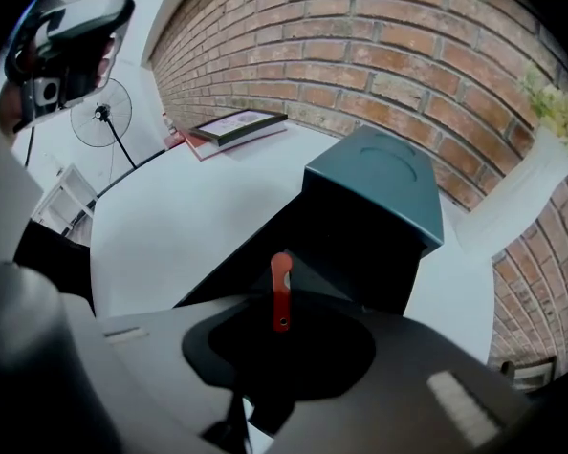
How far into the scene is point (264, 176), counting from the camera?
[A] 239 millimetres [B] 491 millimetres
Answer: A
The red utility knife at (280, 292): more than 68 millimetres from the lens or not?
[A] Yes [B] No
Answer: A
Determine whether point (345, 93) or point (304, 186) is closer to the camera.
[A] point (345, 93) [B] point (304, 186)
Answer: B
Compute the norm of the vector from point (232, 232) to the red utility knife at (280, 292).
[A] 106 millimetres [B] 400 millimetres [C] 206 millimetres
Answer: A
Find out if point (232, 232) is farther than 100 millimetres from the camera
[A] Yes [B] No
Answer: A
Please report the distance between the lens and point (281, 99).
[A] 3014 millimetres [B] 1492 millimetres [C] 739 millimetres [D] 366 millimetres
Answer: D
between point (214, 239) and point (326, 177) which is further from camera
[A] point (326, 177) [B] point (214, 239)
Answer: B
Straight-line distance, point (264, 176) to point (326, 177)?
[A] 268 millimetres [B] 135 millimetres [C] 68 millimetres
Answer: B
